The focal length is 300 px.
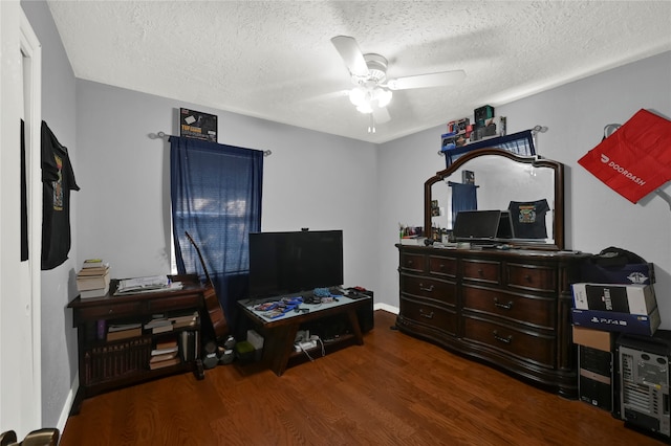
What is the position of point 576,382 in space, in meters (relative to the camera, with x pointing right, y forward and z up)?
(1.71, 2.14, -1.14)

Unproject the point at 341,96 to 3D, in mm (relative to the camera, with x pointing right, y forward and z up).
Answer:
(53, 2756, 1158)

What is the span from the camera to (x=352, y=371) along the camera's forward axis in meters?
2.58

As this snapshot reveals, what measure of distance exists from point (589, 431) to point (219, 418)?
229 centimetres

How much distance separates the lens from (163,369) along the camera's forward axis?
7.86ft

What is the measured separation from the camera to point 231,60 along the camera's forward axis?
2.15 m

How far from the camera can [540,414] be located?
1.98 meters

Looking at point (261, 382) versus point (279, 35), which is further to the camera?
point (261, 382)

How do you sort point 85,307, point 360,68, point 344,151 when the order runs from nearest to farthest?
1. point 360,68
2. point 85,307
3. point 344,151

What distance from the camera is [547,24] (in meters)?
1.77

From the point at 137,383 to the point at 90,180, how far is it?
5.44ft

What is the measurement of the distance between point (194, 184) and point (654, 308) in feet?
12.1

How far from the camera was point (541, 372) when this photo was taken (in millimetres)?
2254

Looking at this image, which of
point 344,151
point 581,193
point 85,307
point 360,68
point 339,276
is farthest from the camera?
point 344,151

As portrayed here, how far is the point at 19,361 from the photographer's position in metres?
0.53

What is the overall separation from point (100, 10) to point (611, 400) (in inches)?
154

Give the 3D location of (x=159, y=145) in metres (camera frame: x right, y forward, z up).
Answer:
(-1.60, 2.73, 0.71)

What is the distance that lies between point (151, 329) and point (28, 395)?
1.98m

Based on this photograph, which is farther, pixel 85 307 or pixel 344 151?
pixel 344 151

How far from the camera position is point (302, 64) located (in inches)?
86.4

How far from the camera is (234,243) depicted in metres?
3.03

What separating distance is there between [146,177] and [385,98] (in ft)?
7.09

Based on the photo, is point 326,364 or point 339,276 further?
point 339,276
